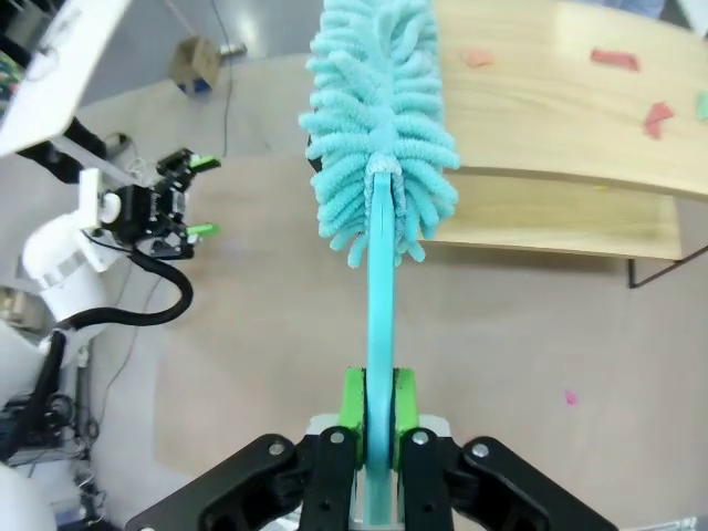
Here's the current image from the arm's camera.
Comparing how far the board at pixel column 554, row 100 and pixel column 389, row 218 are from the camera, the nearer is pixel column 389, row 218.
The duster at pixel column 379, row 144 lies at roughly 14.1 cm from the camera.
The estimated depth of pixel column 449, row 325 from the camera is 57.8 cm.
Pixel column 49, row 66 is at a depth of 107.8 cm.
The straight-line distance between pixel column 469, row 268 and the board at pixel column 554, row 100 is 35.5 cm.
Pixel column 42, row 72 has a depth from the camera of 108.4 cm.
